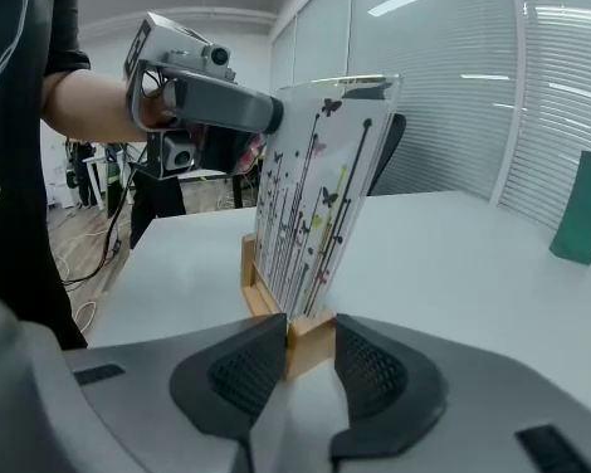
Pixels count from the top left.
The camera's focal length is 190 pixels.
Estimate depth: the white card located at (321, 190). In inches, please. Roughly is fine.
about 3in

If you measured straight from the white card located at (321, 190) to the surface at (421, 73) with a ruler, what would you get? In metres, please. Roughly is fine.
about 1.11m

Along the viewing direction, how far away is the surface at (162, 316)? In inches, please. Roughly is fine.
about 7in

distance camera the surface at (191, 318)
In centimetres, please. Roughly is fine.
about 17cm

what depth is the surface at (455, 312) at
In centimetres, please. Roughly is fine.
about 16cm

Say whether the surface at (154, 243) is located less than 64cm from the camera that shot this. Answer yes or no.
yes

